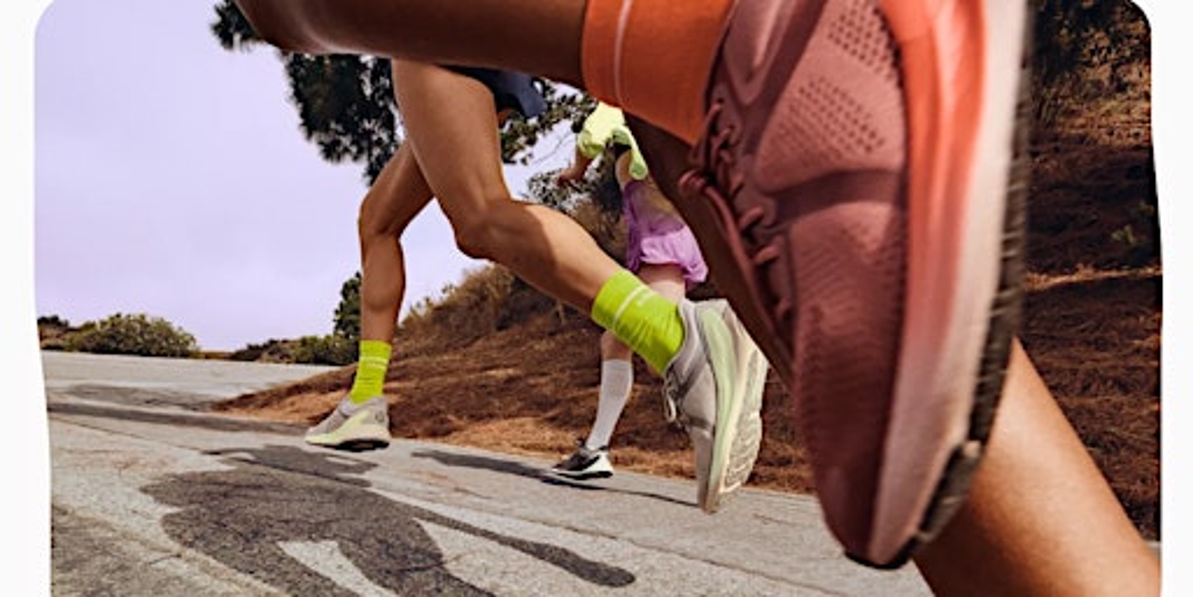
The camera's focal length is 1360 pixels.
depth to the shoe outsole at (x=735, y=411):
1.8 meters.
camera-to-running shoe at (x=716, y=397) distance:
1.8 meters.
camera-to-spot at (x=795, y=124) distance:
1.1 meters.
the neon yellow sock at (x=639, y=318) distance from lens:
1.8 meters.
